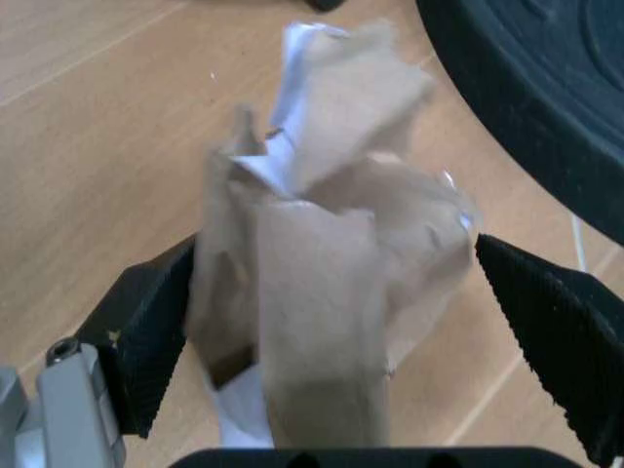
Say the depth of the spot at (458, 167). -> about 8.2 inches
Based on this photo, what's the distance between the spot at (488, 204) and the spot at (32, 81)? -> about 12.7 inches
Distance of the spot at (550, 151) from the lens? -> about 7.3 inches
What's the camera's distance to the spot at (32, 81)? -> about 8.9 inches
